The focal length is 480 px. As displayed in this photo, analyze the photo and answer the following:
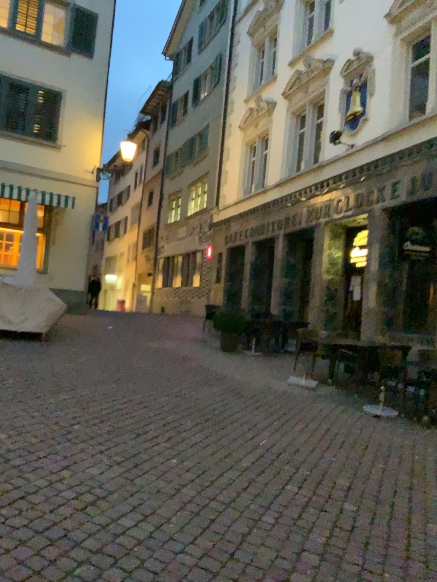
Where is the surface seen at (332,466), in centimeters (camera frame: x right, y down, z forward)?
(95, 150, 400)

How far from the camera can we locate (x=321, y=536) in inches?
111

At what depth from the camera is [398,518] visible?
3.27m

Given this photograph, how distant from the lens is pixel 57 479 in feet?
9.96

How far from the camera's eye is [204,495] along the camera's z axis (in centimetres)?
315

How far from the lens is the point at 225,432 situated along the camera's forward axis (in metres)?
4.54

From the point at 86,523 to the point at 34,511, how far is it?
293mm

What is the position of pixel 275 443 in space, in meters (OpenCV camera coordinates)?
(0.52, 1.43, 4.36)

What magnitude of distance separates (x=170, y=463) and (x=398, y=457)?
219cm

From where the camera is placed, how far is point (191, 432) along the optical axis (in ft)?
14.5

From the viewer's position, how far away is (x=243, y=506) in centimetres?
307

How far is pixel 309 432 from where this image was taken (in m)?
4.77

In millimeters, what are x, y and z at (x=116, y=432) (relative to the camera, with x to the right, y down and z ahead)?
(-856, 1243, 4082)

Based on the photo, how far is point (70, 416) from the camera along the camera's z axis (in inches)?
168
